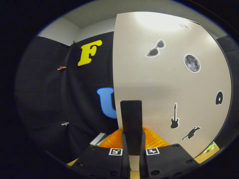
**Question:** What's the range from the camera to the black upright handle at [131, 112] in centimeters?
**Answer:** 10.9 centimeters.

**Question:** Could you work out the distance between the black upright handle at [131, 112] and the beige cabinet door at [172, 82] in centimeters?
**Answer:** 9.0 centimeters.

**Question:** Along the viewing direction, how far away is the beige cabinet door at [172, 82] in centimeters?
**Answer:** 11.6 centimeters.

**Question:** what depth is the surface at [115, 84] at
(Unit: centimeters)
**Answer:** 14.3 centimeters.

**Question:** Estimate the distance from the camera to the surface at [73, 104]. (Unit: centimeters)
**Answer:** 67.1 centimeters.

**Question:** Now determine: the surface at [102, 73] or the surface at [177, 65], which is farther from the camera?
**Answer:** The surface at [102, 73].

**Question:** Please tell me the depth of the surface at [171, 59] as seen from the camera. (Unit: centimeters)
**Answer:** 11.4 centimeters.

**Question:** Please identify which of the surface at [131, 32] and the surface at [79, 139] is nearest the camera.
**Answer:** The surface at [131, 32].

